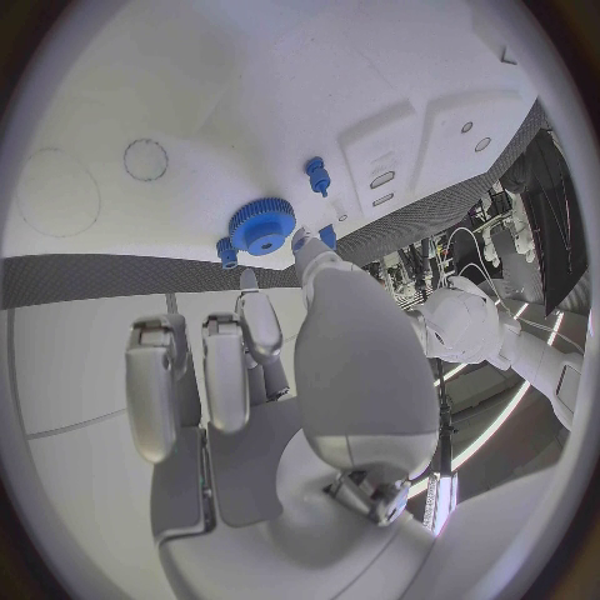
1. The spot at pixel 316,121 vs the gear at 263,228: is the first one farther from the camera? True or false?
False
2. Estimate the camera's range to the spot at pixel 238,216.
The spot at pixel 238,216 sits about 12.5 cm away.
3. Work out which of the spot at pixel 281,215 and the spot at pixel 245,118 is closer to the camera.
Should be the spot at pixel 245,118.
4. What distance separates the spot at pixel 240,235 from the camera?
Looks like 13.4 cm.
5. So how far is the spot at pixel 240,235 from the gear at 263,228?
approx 2.0 cm
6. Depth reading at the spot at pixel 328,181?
Estimated at 10.3 cm.
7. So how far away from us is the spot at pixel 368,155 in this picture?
Roughly 9.7 cm.
